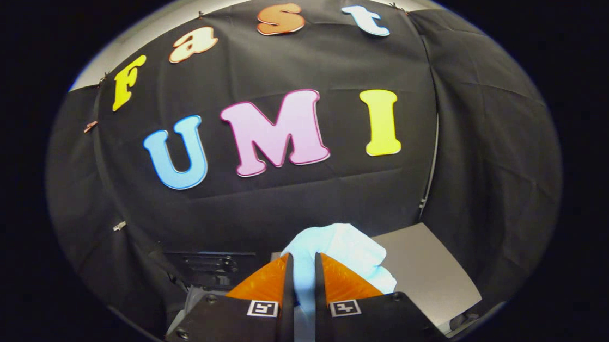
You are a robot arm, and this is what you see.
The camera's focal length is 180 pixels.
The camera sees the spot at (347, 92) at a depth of 57.5 cm.
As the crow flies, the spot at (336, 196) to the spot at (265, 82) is 56.7 cm.
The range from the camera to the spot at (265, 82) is 54.6 cm.
